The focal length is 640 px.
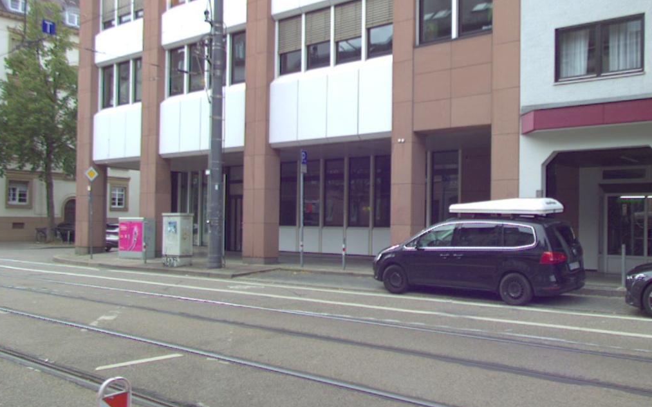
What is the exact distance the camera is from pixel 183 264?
20.7 metres

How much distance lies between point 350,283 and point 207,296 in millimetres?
4497

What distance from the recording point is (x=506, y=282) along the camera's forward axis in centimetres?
1249

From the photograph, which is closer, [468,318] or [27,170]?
[468,318]

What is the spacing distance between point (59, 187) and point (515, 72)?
3994 cm

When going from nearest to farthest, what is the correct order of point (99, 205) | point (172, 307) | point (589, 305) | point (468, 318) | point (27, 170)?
point (468, 318) → point (172, 307) → point (589, 305) → point (99, 205) → point (27, 170)

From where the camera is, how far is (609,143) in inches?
539

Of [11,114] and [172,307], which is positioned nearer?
[172,307]

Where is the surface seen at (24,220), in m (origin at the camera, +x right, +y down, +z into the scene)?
(-20.74, 1.15, 45.36)

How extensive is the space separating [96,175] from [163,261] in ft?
19.5

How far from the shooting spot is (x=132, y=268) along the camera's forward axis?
71.3ft

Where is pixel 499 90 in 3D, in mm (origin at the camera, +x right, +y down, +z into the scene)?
(4227, -2670, 15406)

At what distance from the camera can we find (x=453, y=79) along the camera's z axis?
1625cm

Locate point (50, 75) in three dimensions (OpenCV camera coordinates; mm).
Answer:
(-17853, -8081, 42679)

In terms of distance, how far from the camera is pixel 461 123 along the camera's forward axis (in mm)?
16085

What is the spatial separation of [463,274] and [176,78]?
16.8 m

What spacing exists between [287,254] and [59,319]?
631 inches

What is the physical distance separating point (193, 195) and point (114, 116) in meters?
6.08

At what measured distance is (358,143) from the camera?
739 inches

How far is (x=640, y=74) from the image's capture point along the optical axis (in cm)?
1329

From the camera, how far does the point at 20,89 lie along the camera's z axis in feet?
148

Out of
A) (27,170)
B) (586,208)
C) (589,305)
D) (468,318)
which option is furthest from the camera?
(27,170)

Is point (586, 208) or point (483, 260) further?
point (586, 208)
